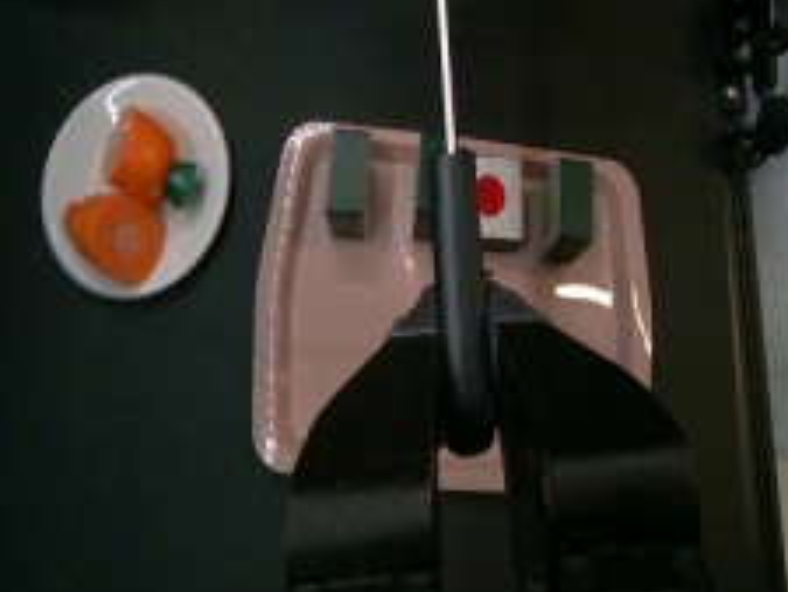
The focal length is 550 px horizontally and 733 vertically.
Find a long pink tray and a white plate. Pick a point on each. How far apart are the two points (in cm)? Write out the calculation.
Long pink tray: pixel (323, 303), depth: about 30.1 cm
White plate: pixel (71, 169), depth: about 29.7 cm
Offset in the image plane: about 14.8 cm
Depth offset = 30.1 - 29.7 = 0.4 cm
Straight-line distance = sqrt(offset in the image plane^2 + depth offset^2) = sqrt(14.8^2 + 0.4^2) = 14.8 cm
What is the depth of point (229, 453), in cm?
28.4
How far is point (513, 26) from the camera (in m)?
0.35
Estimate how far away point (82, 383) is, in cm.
28.4
